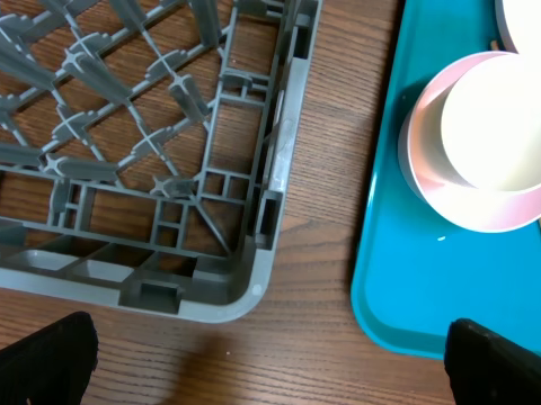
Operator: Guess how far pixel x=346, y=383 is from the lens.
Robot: 292 millimetres
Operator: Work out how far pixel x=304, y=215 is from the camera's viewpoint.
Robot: 283 millimetres
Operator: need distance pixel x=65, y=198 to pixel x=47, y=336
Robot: 222 millimetres
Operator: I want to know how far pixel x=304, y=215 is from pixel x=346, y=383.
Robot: 140 millimetres
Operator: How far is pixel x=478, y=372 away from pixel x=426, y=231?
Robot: 222 millimetres
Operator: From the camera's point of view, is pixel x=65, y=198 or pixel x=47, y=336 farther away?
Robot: pixel x=65, y=198
